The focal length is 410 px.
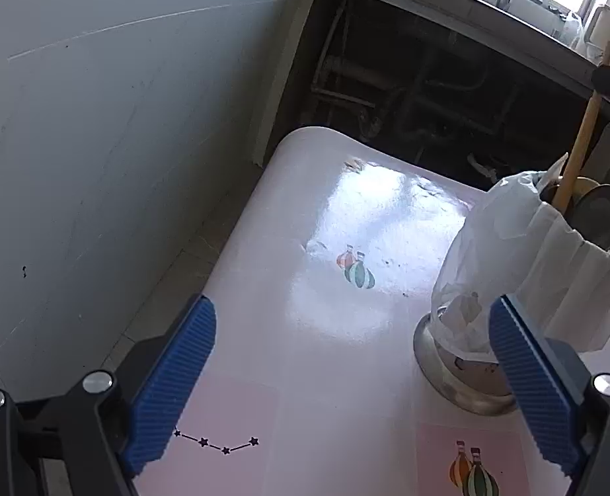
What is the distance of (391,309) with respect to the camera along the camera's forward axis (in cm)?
35.4

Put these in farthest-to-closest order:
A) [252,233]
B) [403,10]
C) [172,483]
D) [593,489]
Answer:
1. [403,10]
2. [252,233]
3. [172,483]
4. [593,489]

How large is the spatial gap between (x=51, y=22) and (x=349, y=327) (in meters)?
0.374

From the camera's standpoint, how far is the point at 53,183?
38.7cm

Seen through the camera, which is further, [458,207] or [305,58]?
[305,58]

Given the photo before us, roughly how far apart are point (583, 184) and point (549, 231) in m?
0.082

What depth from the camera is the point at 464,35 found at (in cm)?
99.8

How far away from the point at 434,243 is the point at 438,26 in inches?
36.25

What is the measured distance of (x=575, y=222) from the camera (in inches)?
9.57

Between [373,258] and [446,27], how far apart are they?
997mm

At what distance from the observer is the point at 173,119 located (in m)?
0.642

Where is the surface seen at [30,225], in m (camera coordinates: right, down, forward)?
(-0.300, -0.014, 0.371)

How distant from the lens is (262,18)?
83.1 centimetres

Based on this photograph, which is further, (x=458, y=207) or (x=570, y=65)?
(x=570, y=65)

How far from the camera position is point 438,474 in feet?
0.783

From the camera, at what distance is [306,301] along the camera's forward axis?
1.099ft

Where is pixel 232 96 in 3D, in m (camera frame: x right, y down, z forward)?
(-0.175, -0.350, 0.898)
